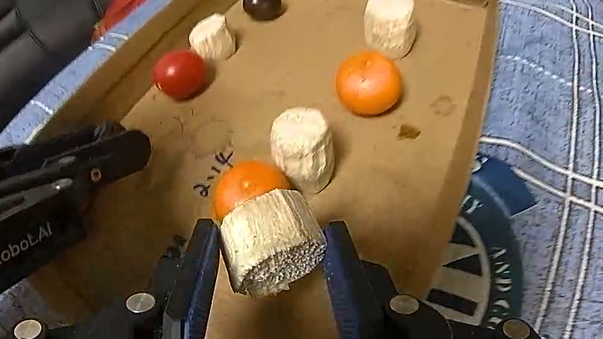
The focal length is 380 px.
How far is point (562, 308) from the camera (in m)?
0.109
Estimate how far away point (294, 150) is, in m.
0.154
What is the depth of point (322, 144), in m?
0.156
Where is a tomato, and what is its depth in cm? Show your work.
Pixel: (181, 71)
Edges: (162, 55), (199, 92)
Size in the image = √((199 - 162)² + (92 - 55)²) = 52 px
True size ≈ 3.2 cm
Distance = focal length × true size / size in the image = 380 × 3.2 / 52 = 23.4 cm
